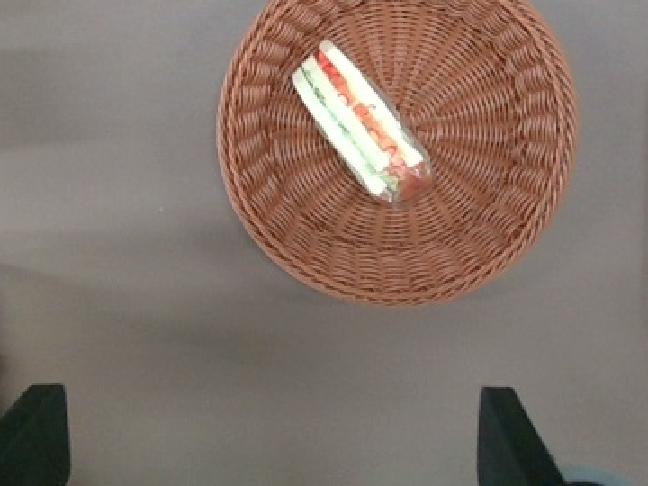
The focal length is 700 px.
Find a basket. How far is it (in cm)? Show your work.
Pixel: (472, 69)
Edges: (218, 127), (575, 127)
Apparent span = 575 - 218 = 357 px
True span ≈ 28.8 cm
Distance = focal length × true span / apparent span = 700 × 28.8 / 357 = 56.5 cm
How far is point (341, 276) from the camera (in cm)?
59.9
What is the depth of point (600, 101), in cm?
61.4
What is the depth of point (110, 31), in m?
0.612
